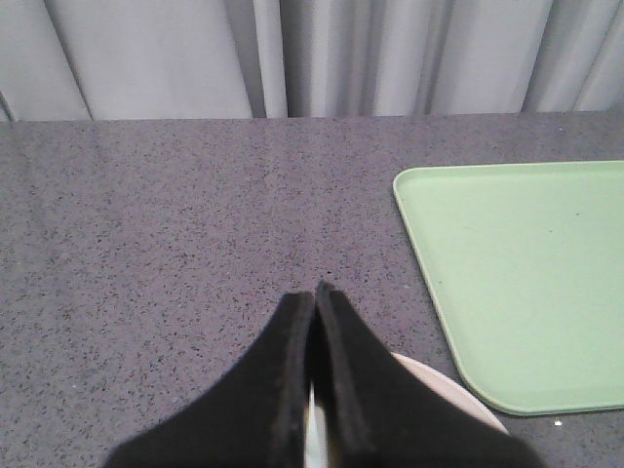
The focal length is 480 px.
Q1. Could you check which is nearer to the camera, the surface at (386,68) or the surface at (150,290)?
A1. The surface at (150,290).

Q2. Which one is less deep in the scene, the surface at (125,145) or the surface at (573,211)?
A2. The surface at (573,211).

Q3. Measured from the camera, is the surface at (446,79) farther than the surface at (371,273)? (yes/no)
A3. Yes.

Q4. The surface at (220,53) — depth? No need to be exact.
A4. Around 55 cm.

